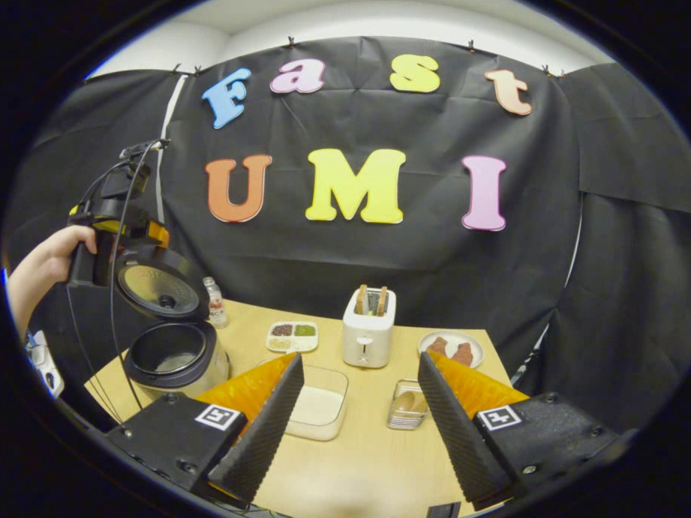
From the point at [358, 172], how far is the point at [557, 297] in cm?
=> Roughly 106.4 centimeters.
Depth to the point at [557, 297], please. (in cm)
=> Roughly 75.6 centimeters.
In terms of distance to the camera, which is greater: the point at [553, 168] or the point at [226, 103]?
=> The point at [226, 103].
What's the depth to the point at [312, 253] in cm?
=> Roughly 93.8 centimeters.
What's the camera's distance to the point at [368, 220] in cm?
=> Roughly 89.3 centimeters.
